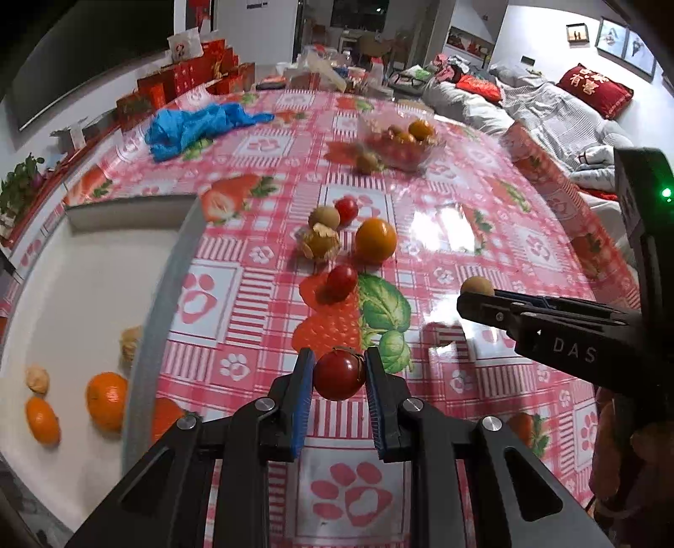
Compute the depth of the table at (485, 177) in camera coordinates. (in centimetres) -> 35.2 cm.
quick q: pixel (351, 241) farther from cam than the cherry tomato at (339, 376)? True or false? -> True.
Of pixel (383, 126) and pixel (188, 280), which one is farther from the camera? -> Pixel (383, 126).
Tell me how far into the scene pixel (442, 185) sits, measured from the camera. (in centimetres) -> 30.6 cm.
